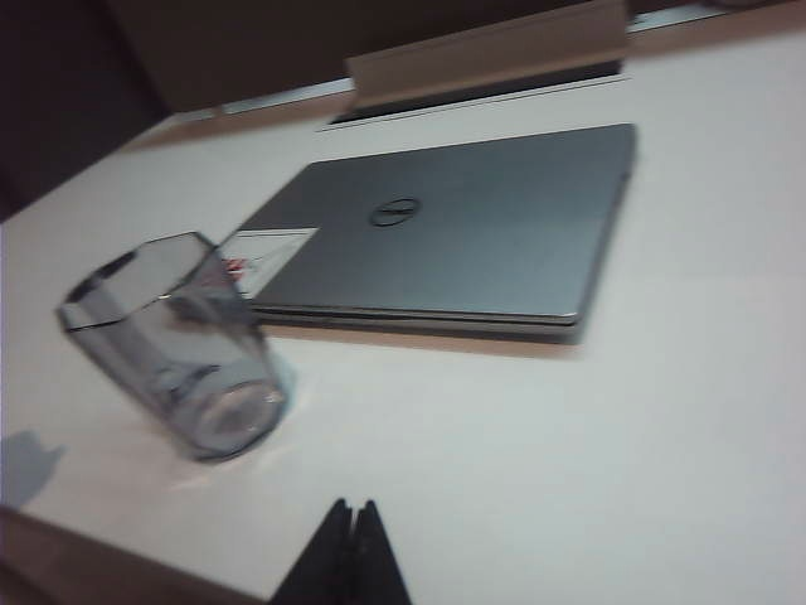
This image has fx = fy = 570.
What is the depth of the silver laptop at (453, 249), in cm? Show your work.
Real size ≈ 22.9 cm
Edges: (279, 271), (609, 230)
Size in pixels = √((609 - 279)² + (271 - 230)²) = 333 px
Depth = focal length · real size / size in pixels = 570 · 22.9 / 333 = 39.2 cm
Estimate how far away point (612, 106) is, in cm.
52.1
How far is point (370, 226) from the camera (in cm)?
43.3
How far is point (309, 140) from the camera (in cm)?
73.5
